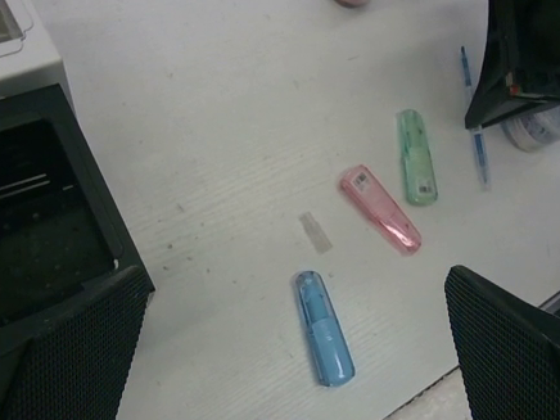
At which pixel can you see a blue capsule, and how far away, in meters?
(324, 343), 0.361 meters

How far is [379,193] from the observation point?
0.40 metres

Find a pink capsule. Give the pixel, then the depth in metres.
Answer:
(380, 210), 0.400 metres

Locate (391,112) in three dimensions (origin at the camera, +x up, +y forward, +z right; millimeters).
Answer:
(87, 441, 99)

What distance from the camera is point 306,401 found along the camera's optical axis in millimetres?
360

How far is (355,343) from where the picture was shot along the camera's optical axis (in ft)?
1.25

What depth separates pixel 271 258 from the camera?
0.38m

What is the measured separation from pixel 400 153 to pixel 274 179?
0.12 meters

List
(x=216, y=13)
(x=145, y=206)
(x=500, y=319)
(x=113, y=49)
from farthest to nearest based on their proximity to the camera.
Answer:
(x=216, y=13), (x=113, y=49), (x=145, y=206), (x=500, y=319)

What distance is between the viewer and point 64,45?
381mm

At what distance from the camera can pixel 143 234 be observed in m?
0.36

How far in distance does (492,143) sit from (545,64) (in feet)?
0.35

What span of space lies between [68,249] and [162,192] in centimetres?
7.8

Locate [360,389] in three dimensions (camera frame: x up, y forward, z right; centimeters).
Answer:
(-13.6, 37.2, 6.1)

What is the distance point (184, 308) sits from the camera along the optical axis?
13.98 inches

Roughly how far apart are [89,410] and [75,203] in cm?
24.2

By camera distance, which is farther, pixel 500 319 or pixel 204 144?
pixel 204 144

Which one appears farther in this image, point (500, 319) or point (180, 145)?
point (180, 145)

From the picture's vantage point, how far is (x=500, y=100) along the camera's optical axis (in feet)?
1.28

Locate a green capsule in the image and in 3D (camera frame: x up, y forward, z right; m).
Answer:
(416, 158), at (0.044, 0.422, 0.117)
